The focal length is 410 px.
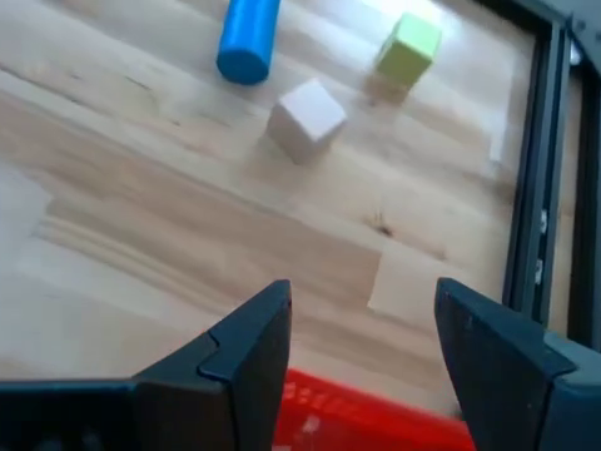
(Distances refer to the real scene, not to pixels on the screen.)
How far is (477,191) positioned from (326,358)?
156 mm

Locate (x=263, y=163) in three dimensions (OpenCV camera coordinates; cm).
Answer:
(-2.1, -3.6, 23.8)

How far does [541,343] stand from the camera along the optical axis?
6.6 cm

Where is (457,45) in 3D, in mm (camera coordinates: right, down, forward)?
(124, -141, 311)

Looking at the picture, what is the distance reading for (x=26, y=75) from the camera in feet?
0.714

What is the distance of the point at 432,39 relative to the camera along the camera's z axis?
0.262m

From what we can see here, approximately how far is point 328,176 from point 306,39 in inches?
3.88

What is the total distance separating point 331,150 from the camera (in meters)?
0.252

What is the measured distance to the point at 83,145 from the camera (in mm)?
215

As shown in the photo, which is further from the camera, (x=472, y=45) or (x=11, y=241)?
(x=472, y=45)

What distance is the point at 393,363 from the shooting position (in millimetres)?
224

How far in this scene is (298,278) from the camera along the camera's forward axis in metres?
0.223

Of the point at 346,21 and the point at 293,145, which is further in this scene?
the point at 346,21

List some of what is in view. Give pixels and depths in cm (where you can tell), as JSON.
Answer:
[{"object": "black frame rail", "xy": [554, 188], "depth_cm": 27.0}, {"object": "blue cylinder", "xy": [248, 31], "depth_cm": 22.8}, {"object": "red bin", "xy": [372, 420]}, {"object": "lime cube", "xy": [408, 48], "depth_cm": 25.7}, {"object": "plain wood cube", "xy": [307, 117], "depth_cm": 21.9}]

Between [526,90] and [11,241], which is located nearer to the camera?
[11,241]

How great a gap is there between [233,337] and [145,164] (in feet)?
0.556

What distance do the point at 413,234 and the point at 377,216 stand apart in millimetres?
26

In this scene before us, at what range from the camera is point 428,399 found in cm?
22.3
